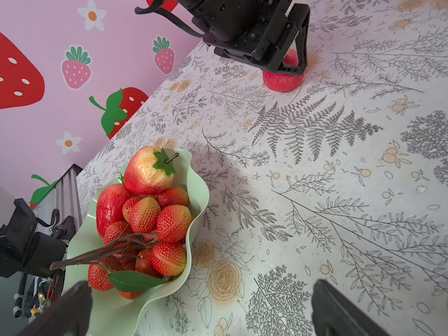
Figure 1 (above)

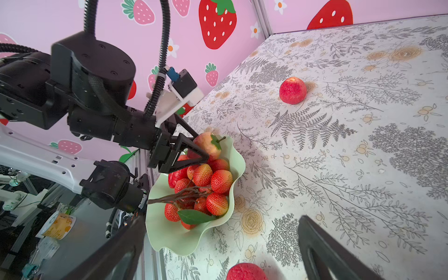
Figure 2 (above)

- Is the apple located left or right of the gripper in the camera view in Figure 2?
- Right
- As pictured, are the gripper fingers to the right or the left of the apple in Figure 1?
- Right
